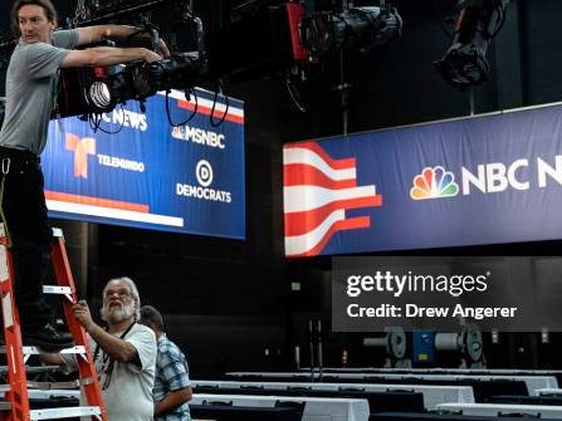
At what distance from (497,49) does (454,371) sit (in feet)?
18.5

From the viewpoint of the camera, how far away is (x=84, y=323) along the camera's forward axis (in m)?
2.87

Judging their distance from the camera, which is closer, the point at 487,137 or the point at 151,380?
the point at 151,380

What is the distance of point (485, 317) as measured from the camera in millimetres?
13973

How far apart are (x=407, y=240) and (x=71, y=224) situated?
17.4ft

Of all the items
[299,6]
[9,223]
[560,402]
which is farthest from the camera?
[560,402]

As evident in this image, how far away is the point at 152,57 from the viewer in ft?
10.1

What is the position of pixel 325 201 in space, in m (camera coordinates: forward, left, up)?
(15.20, -0.76, 0.15)

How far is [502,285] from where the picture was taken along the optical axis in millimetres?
14032

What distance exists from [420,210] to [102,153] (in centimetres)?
529

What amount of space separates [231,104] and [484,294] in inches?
198

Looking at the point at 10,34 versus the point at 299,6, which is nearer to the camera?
the point at 299,6

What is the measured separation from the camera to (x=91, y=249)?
1266 cm

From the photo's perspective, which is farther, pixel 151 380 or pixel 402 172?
pixel 402 172

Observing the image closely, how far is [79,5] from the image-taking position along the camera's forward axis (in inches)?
324

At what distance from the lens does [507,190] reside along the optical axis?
13.4 m

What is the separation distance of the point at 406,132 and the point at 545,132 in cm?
222

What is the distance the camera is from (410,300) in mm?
14731

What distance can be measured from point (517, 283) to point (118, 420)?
38.2 feet

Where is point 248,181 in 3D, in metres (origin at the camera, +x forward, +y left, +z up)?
(15.96, 0.59, 0.53)

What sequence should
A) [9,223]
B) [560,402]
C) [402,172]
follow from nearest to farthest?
[9,223] → [560,402] → [402,172]

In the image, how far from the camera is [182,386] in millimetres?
4017

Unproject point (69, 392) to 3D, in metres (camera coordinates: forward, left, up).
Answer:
(8.95, 2.16, -1.87)
